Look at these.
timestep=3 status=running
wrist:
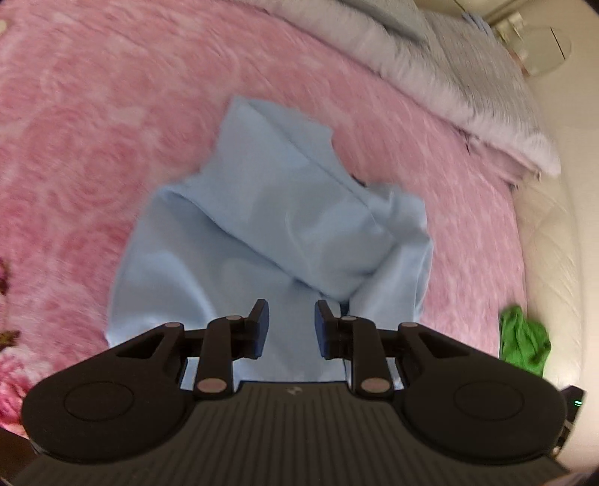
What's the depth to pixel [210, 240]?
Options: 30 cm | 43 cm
30 cm
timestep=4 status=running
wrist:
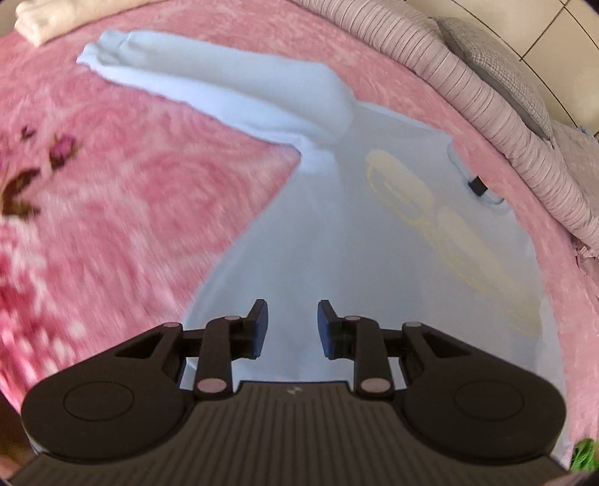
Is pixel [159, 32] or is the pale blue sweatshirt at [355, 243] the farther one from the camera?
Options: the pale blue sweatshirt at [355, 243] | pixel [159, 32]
pixel [159, 32]
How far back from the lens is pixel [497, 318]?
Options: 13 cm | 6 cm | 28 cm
28 cm
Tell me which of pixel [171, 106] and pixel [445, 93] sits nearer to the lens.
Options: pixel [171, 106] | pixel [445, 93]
pixel [171, 106]
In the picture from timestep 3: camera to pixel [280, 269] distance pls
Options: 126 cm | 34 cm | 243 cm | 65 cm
34 cm
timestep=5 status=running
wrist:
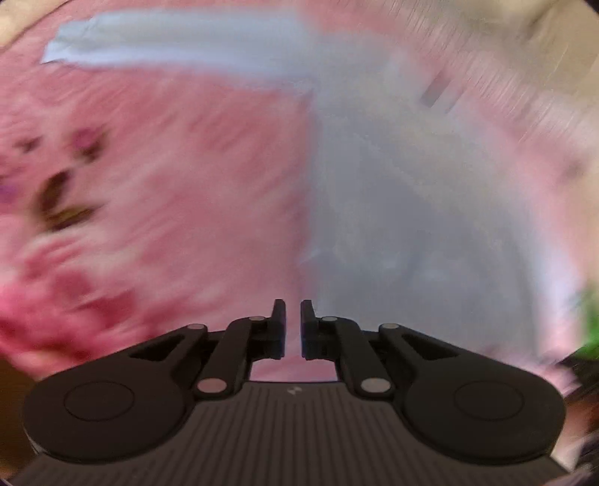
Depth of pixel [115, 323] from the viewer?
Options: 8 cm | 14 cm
14 cm
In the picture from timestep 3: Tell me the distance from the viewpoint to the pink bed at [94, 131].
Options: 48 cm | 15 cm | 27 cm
27 cm
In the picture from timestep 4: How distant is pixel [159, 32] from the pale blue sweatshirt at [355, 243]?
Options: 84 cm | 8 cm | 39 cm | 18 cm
39 cm
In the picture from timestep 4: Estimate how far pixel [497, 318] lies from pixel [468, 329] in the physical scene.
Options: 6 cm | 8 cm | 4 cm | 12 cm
8 cm
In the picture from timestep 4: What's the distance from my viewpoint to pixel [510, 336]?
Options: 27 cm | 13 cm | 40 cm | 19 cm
27 cm
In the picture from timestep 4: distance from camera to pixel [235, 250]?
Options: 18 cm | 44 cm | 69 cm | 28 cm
18 cm
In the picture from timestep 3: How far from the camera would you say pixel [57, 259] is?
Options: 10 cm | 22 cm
22 cm
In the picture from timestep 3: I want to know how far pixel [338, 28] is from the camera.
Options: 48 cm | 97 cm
48 cm
